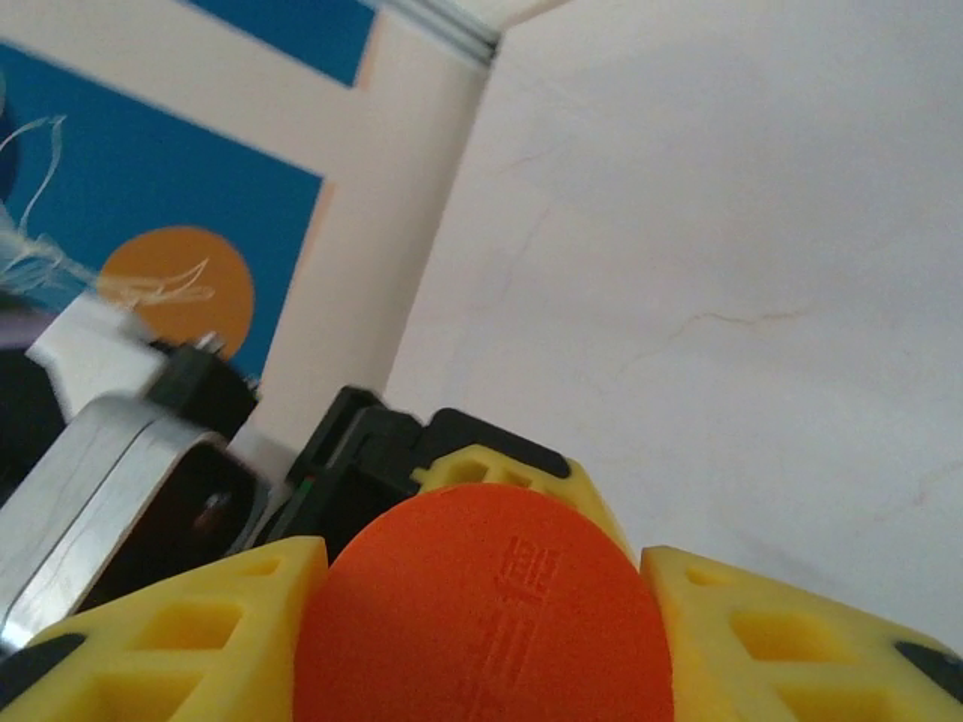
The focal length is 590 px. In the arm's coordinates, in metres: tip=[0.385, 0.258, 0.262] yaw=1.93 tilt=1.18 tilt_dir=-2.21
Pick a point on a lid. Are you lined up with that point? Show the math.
Lid: at (482, 579)
Going straight down, the gripper lands at: (487, 572)
Gap right in the picture ≈ 0.012 m
Gap up in the picture ≈ -0.002 m
Picture right, in the arm's axes = (cos(yaw), sin(yaw)) = (cos(1.93), sin(1.93)) = (-0.352, 0.936)
Picture up, in the arm's axes = (-sin(yaw), cos(yaw)) = (-0.936, -0.352)
Move = gap right × picture right + gap up × picture up = 0.012 × (-0.352, 0.936) + (-0.002) × (-0.936, -0.352) = (-0.002, 0.012) m
New position = tip + move = (0.385, 0.258) + (-0.002, 0.012) = (0.383, 0.270) m
Length of the move = √((-0.002)² + 0.012²) = 0.012 m
Lined up (within 0.02 m)? 0.012 < 0.02, so yes
